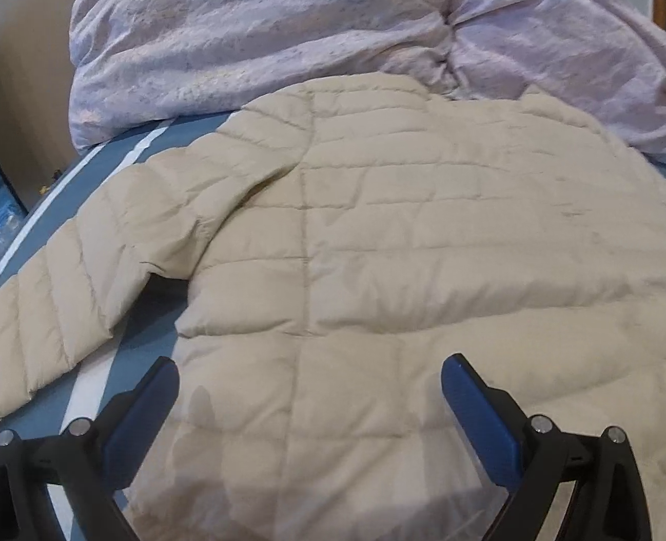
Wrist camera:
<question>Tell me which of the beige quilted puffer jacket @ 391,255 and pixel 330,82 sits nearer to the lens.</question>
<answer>The beige quilted puffer jacket @ 391,255.</answer>
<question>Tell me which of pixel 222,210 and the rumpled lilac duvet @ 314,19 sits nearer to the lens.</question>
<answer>Pixel 222,210.</answer>
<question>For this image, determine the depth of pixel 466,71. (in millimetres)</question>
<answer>346 millimetres.</answer>
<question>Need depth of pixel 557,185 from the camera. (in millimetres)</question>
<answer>204 millimetres.</answer>
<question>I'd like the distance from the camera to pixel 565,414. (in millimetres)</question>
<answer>96 millimetres.</answer>
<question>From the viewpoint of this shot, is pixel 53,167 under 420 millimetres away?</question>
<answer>No.</answer>
